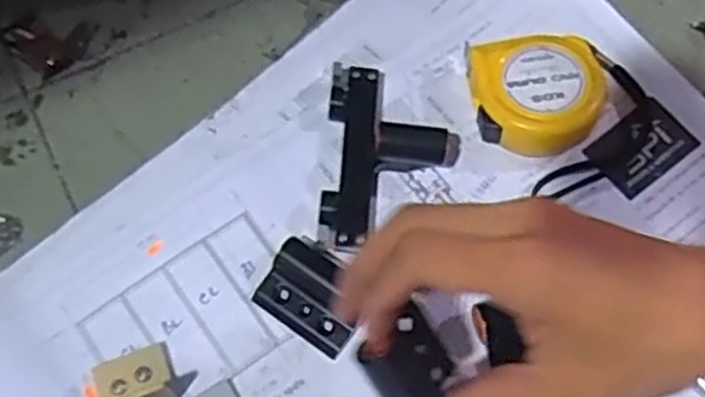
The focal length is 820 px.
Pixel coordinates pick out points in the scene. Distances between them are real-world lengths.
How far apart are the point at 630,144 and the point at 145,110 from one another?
0.27 meters

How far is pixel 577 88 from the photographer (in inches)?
17.02

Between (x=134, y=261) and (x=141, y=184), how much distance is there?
0.04 meters

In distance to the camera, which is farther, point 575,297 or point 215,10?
point 215,10

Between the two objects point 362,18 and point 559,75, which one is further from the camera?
point 362,18

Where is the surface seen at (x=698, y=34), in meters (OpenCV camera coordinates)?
(0.205, -0.097, 0.485)

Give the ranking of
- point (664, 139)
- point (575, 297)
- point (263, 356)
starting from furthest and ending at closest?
1. point (664, 139)
2. point (263, 356)
3. point (575, 297)

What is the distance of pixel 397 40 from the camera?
0.48 m

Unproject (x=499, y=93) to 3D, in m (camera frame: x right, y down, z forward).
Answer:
(0.077, -0.055, 0.434)

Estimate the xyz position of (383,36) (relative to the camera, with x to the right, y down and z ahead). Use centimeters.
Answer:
(1.8, -9.5, 48.4)

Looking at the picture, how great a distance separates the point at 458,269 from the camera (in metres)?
0.28

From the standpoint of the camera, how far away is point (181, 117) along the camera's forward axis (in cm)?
46.2

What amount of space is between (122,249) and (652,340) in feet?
0.88

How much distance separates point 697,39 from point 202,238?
0.31m

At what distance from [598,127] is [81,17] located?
307 millimetres

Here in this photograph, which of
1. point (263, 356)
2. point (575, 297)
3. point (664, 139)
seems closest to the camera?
point (575, 297)

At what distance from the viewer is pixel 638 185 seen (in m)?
0.45

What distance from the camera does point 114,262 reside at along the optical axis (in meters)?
0.43

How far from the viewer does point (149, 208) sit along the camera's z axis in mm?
439

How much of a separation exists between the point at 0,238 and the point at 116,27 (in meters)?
0.14

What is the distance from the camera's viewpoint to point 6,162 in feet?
1.48

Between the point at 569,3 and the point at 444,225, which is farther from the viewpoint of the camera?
the point at 569,3

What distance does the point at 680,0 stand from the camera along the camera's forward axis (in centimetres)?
49.7
